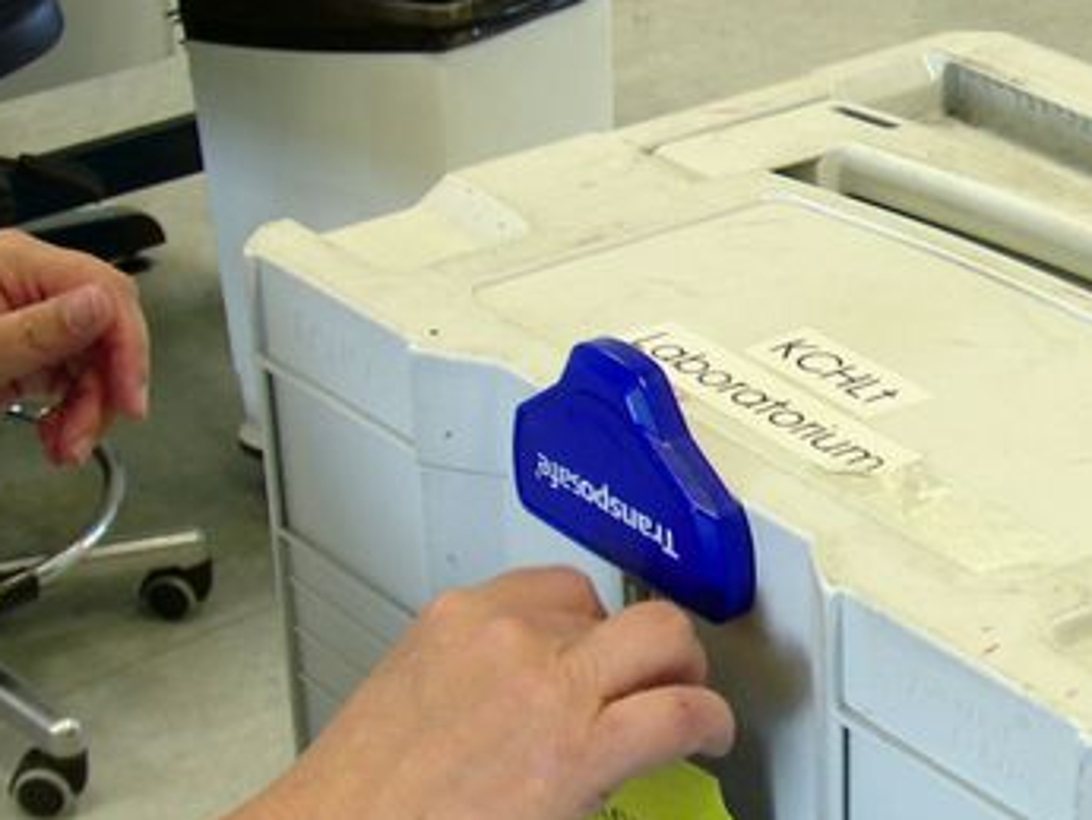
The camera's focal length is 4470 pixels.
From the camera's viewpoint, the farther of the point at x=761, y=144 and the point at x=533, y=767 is the point at x=761, y=144.
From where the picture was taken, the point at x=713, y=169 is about 5 ft away.
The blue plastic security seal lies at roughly 4 ft from the camera.
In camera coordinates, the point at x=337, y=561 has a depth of 5 ft.
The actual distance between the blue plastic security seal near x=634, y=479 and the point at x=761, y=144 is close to 1 ft.
